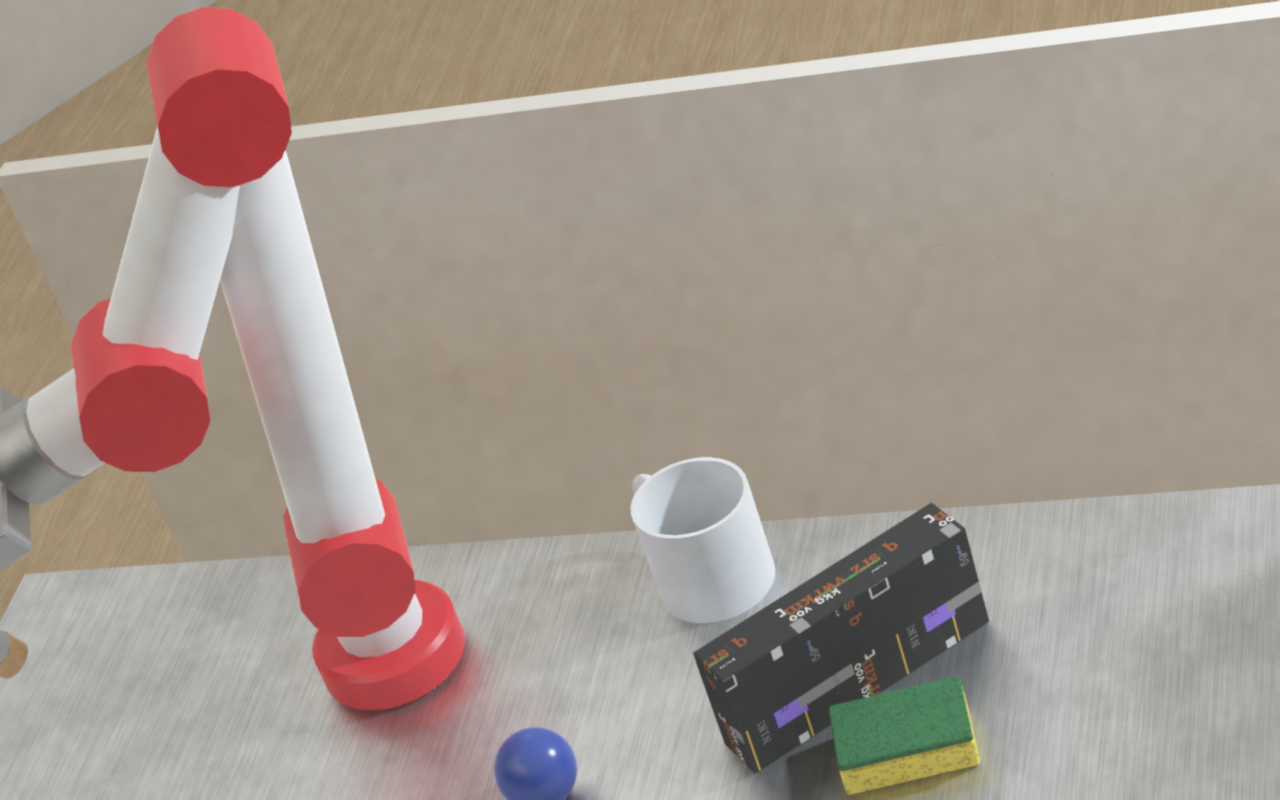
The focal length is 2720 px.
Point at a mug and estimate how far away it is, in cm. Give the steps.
Position in the image: (712, 556)
Edge pixels: (647, 558), (759, 522)
Size in the image = √((759 − 647)² + (558 − 522)²) = 118 px
Actual size ≈ 8.4 cm
Distance from the camera = focal length × actual size ÷ size in the image = 2720 × 8.4 ÷ 118 = 193.6 cm
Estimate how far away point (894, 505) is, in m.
2.30
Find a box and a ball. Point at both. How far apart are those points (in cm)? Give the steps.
Box: at (842, 636), depth ≈ 181.2 cm
Ball: at (535, 766), depth ≈ 181.6 cm
Difference in the image plane ≈ 22.2 cm
Depth difference = 181.6 − 181.2 = 0.4 cm
Total distance = √(difference in the image plane² + depth difference²) = √(22.2² + 0.4²) = 22.2 cm
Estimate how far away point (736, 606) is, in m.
1.95
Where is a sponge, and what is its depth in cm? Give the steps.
Position in the image: (903, 735)
Edge pixels: (835, 751), (970, 719)
Size in the image = √((970 − 835)² + (751 − 719)²) = 139 px
Actual size ≈ 9.0 cm
Distance from the camera = focal length × actual size ÷ size in the image = 2720 × 9.0 ÷ 139 = 176.1 cm
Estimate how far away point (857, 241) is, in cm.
212.7
